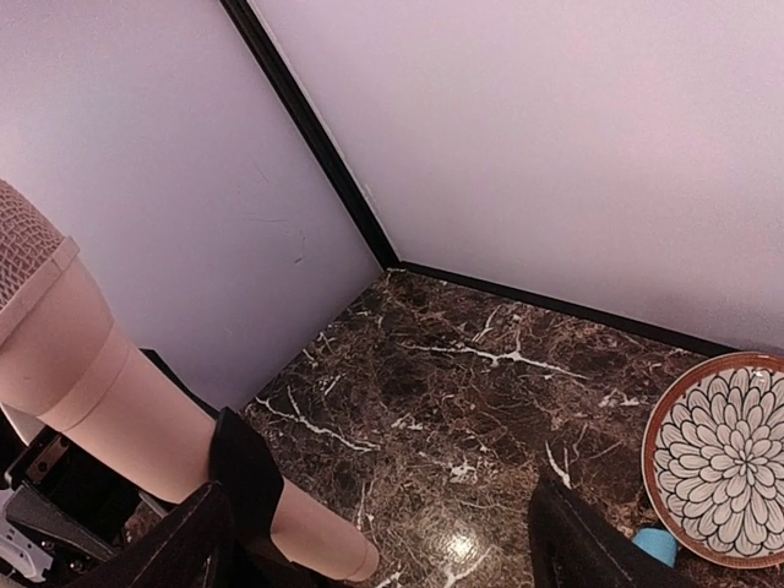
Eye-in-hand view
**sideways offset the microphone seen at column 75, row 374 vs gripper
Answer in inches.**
Left: 2.9 inches

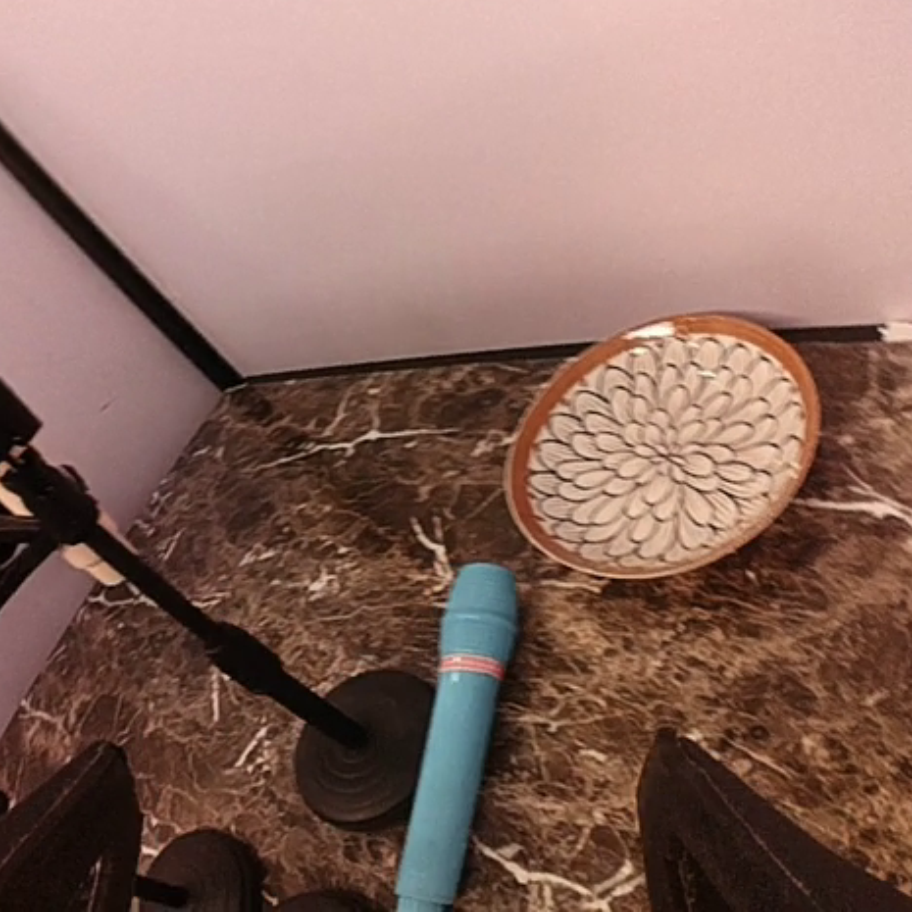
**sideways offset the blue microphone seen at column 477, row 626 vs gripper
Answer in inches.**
Right: 1.9 inches

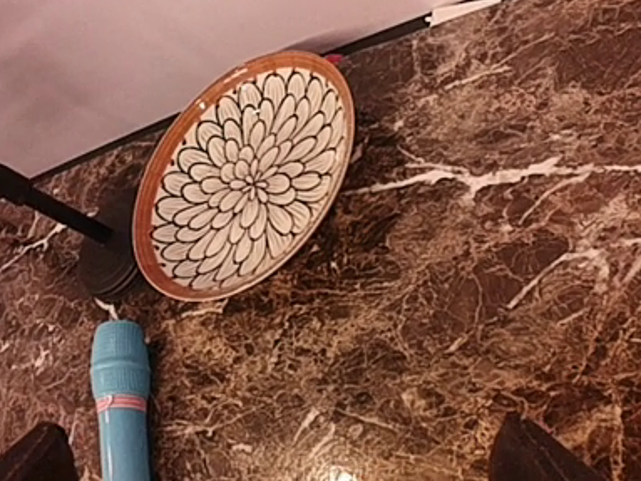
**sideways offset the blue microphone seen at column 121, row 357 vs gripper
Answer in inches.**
Left: 4.5 inches

